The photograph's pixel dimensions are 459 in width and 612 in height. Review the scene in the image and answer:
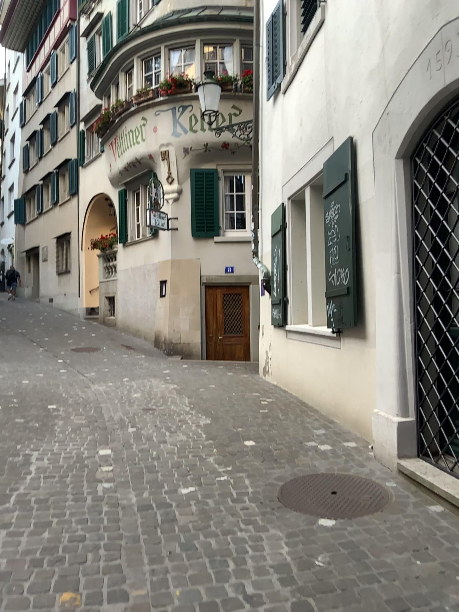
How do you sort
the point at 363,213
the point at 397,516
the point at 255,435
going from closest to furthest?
the point at 397,516 < the point at 363,213 < the point at 255,435

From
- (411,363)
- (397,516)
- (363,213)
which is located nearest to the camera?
(397,516)

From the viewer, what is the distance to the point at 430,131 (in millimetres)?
3381

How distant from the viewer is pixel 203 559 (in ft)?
8.18

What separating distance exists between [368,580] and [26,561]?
1608 mm

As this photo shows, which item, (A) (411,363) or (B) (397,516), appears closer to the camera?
(B) (397,516)

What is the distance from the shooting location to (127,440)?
14.6 ft

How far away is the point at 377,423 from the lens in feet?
12.6

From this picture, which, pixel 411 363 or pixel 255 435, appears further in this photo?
pixel 255 435

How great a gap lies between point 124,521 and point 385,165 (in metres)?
3.02

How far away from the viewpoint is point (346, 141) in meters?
4.56

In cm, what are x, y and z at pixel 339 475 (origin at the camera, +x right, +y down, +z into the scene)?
(78, 124, 358)

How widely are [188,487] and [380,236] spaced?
2.32m

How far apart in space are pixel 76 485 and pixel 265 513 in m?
1.30

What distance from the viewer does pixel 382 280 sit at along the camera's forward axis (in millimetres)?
3900

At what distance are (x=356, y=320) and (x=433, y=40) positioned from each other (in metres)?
2.47

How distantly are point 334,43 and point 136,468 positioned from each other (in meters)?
4.20

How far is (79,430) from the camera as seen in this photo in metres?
4.70

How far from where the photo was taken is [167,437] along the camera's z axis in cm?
452

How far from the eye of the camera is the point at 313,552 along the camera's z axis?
256 centimetres

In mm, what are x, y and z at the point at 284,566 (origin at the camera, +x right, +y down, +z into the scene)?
(267, 1276, 2426)

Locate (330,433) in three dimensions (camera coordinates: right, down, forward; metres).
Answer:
(0.91, 1.20, 4.58)
